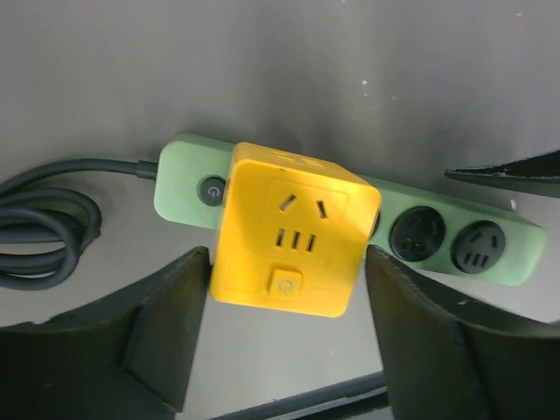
measured depth of the yellow cube plug located at 293,232:
13.2 cm
viewer distance to the point at 369,185:
13.3 cm
dist the green power strip located at 437,241 to the yellow cube plug located at 293,232:
12.1 cm
viewer distance to the point at 386,141:
21.9 cm
distance camera to the green power strip located at 437,241:
21.0 cm
